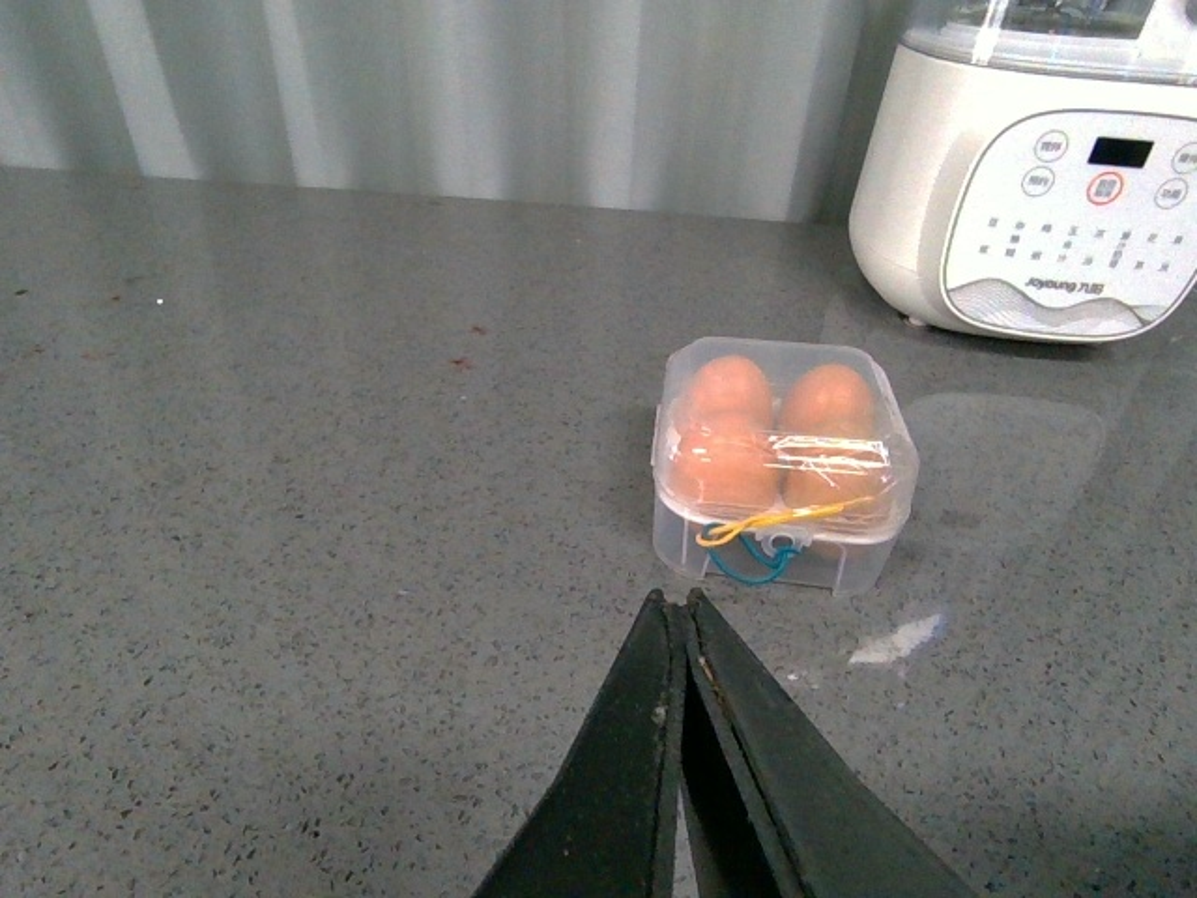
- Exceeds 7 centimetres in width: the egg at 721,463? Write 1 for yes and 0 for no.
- 0
